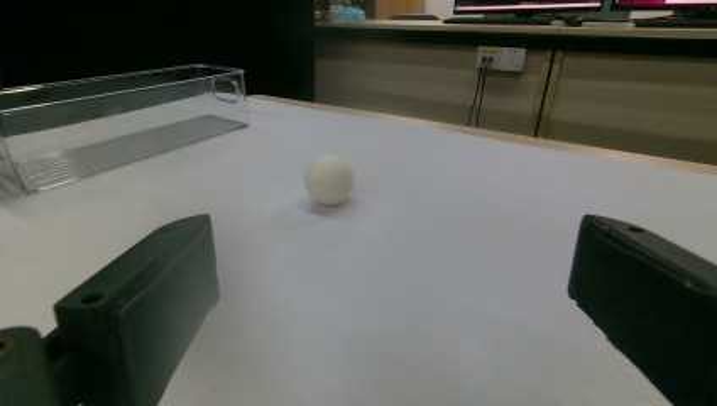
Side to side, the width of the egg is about 0.038 m.
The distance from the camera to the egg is 0.281 m.
